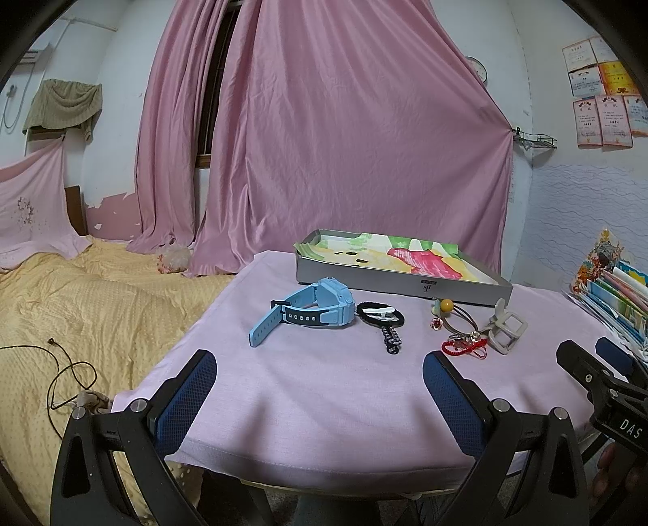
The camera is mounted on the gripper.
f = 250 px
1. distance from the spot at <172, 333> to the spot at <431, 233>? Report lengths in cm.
114.6 cm
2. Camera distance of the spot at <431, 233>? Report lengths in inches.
44.0 in
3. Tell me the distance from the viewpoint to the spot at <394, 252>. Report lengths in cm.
51.6 cm
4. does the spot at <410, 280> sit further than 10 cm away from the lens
Yes
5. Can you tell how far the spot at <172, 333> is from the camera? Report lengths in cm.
58.6 cm
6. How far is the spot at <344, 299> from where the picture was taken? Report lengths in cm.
23.8 cm
